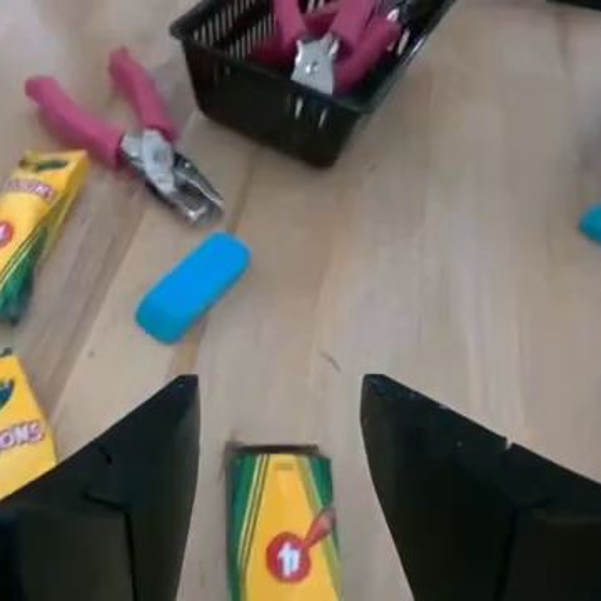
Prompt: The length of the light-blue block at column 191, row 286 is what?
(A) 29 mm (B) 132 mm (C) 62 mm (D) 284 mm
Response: C

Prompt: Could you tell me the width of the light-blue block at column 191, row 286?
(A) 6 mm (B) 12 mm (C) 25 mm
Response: C

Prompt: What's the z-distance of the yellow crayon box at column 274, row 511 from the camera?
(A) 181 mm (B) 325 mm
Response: A

